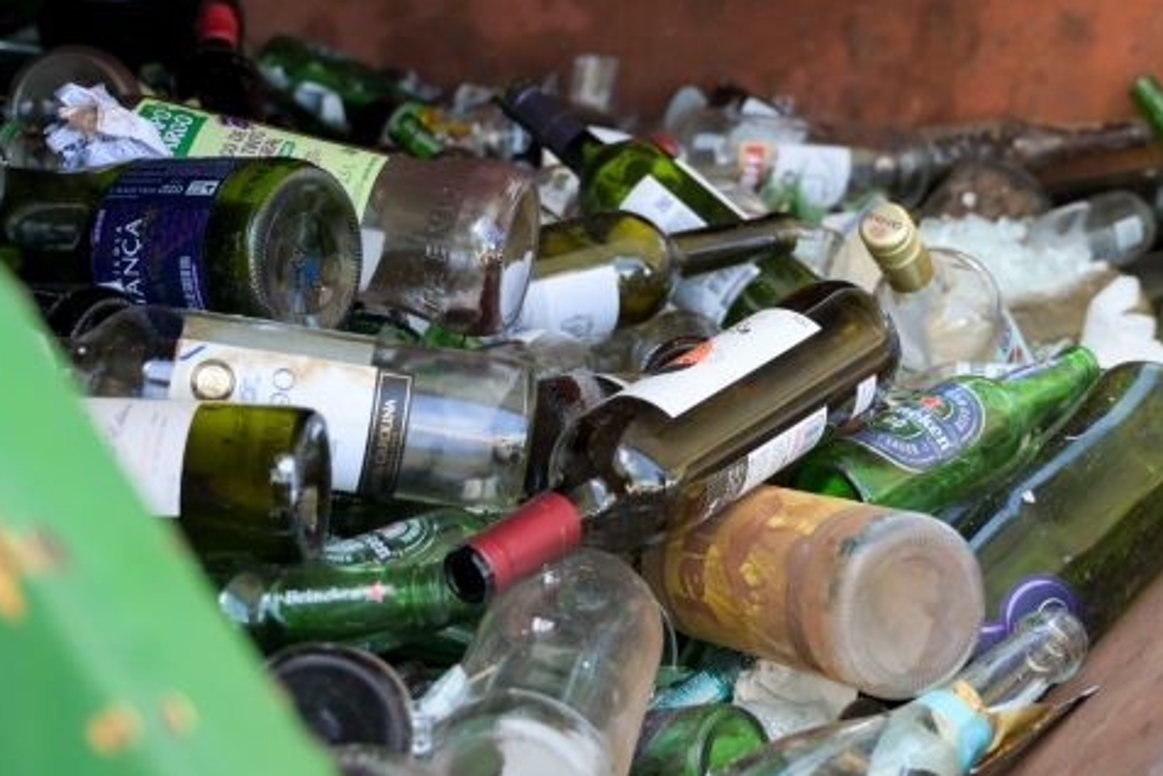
How much jaw opening does the red bottle cap at [515, 547] require?
approximately 0.1 ft
Which is at less depth: the green glass bottle at [188, 233] or the red bottle cap at [515, 547]?
the red bottle cap
Longest visible extent of the red bottle cap at [515, 547]?
approximately 0.2 ft
Could you tell me how far apart the green glass bottle at [188, 233] and the red bottle cap at [515, 547] really are?
approximately 1.1 ft
